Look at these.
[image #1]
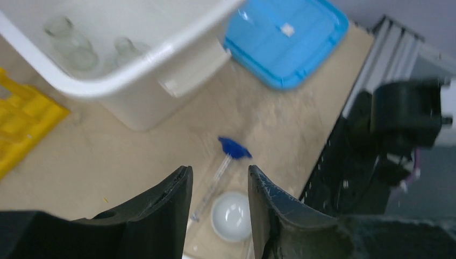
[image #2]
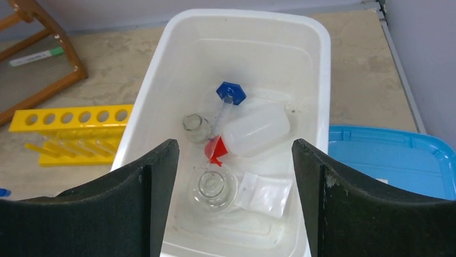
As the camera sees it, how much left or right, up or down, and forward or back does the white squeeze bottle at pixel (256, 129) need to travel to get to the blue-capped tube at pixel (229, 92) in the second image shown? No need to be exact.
left by 46 mm / up by 64 mm / forward by 40 mm
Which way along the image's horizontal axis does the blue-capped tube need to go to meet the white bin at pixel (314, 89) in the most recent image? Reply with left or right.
right
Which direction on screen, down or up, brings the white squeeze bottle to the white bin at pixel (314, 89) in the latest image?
up
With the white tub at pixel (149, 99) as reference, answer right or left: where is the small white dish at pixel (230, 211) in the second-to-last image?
right
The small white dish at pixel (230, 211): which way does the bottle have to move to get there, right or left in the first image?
right
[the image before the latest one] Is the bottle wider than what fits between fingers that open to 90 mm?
no
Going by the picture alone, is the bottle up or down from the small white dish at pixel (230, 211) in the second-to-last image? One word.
up
